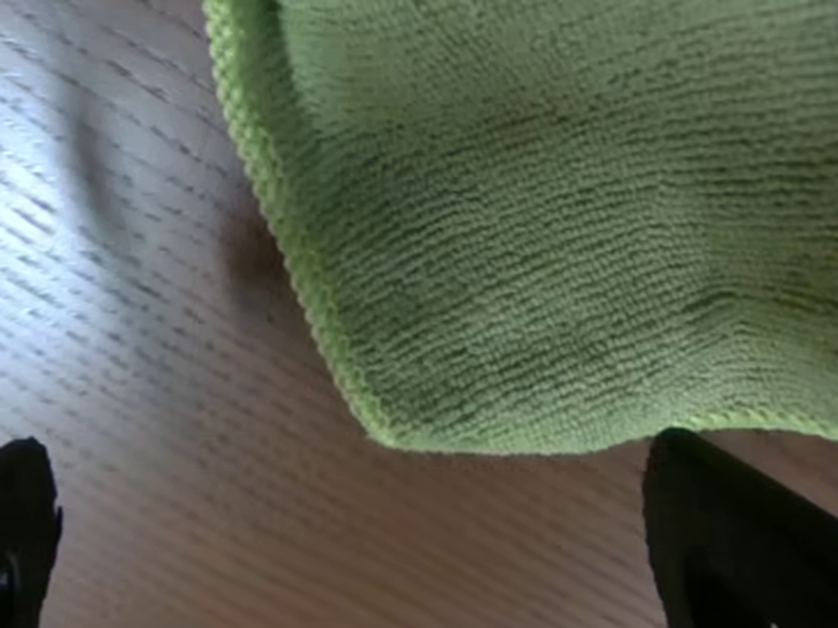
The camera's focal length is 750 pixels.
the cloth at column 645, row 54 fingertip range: 7.4 cm.
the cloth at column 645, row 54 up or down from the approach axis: Up.
